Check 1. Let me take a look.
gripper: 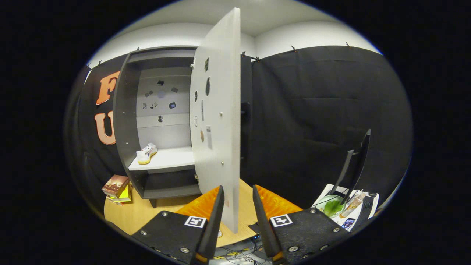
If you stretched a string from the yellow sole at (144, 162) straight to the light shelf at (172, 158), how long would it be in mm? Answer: The real-world distance between the yellow sole at (144, 162) and the light shelf at (172, 158) is approximately 162 mm.
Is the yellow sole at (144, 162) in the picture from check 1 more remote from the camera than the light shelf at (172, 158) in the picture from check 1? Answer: Nope
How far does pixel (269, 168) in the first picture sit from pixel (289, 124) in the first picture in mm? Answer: The vector from pixel (289, 124) in the first picture to pixel (269, 168) in the first picture has a length of 539 mm.
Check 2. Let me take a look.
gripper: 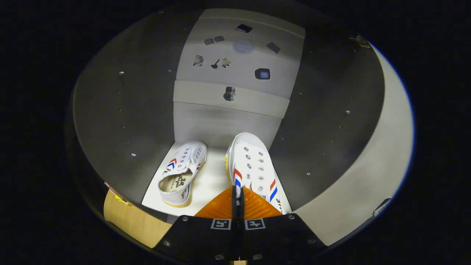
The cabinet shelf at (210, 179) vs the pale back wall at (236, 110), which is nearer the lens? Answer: Between the pale back wall at (236, 110) and the cabinet shelf at (210, 179), the nearer to the camera turns out to be the cabinet shelf.
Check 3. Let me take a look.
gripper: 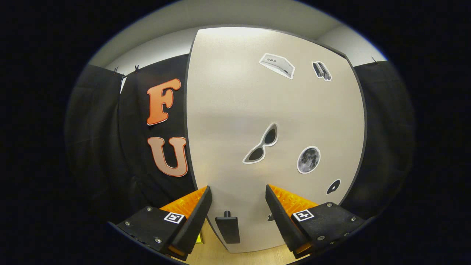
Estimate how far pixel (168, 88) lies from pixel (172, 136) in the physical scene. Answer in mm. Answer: A straight line from pixel (172, 136) to pixel (168, 88) would be 303 mm long.
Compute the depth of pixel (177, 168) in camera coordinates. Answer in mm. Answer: Pixel (177, 168) has a depth from the camera of 615 mm.
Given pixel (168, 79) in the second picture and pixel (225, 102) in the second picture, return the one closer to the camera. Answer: Comparing pixel (168, 79) in the second picture and pixel (225, 102) in the second picture, the smaller distance from the camera belongs to pixel (168, 79) in the second picture.
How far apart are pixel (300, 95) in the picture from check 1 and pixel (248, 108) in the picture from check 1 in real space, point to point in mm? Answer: Measured in 3D, the distance from pixel (300, 95) in the picture from check 1 to pixel (248, 108) in the picture from check 1 is 553 mm.
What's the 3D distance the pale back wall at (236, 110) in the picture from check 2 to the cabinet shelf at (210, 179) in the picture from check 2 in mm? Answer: The Euclidean distance from the pale back wall at (236, 110) in the picture from check 2 to the cabinet shelf at (210, 179) in the picture from check 2 measures 233 mm.
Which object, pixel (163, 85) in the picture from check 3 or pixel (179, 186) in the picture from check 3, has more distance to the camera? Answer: For pixel (163, 85) in the picture from check 3 versus pixel (179, 186) in the picture from check 3, the deeper object is pixel (179, 186) in the picture from check 3.
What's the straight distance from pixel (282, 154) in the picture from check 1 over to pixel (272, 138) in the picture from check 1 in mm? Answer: The straight-line distance between pixel (282, 154) in the picture from check 1 and pixel (272, 138) in the picture from check 1 is 195 mm.
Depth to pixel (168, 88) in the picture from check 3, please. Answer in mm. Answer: Judging by eye, pixel (168, 88) in the picture from check 3 is 530 mm from the camera.
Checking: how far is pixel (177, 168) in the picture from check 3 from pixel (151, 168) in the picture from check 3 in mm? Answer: The real-world distance between pixel (177, 168) in the picture from check 3 and pixel (151, 168) in the picture from check 3 is approximately 221 mm.
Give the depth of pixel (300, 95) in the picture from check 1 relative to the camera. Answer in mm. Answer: Pixel (300, 95) in the picture from check 1 lies at roughly 808 mm from the camera.
